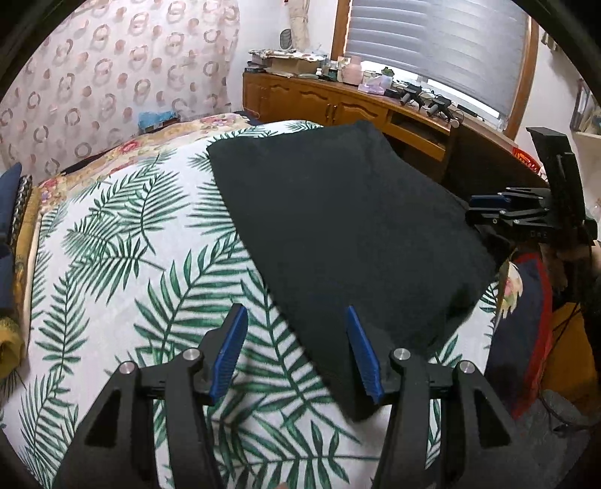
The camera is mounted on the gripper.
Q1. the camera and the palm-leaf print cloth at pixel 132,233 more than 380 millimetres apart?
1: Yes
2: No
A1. 2

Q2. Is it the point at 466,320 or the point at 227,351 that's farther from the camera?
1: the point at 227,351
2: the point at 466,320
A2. 2

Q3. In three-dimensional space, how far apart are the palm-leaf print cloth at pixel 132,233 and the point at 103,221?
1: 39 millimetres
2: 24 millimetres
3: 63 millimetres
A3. 3

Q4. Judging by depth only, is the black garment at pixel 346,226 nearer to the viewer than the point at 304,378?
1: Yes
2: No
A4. 2

